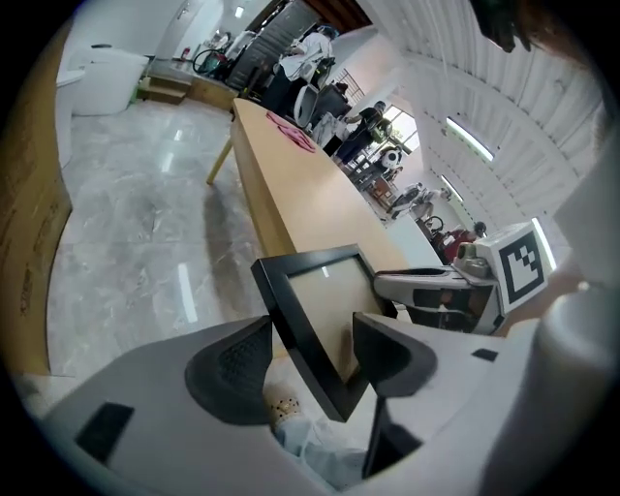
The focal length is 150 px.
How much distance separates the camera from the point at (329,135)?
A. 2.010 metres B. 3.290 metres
A.
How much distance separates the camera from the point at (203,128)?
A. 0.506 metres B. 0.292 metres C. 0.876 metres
C.
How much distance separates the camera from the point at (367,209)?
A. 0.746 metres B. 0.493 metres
B.
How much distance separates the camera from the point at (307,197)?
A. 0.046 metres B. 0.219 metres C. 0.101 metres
B.
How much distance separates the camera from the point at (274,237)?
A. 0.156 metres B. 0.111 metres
A.
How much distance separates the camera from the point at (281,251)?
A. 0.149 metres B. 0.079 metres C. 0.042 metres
A.
